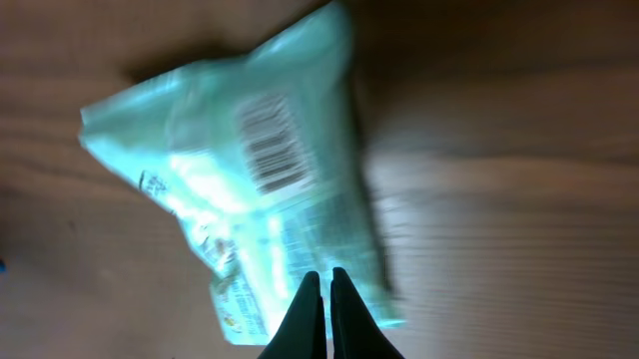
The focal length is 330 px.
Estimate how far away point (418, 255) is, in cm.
13.0
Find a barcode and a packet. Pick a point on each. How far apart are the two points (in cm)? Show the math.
Barcode: at (278, 164), depth ≈ 10.0 cm
Packet: at (225, 136), depth ≈ 9.7 cm
Offset in the image plane ≈ 1.8 cm
Depth offset = 10.0 - 9.7 = 0.3 cm
Straight-line distance = √(offset in the image plane² + depth offset²) = √(1.8² + 0.3²) = 1.8 cm
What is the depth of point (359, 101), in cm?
10.0
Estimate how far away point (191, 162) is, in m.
0.10
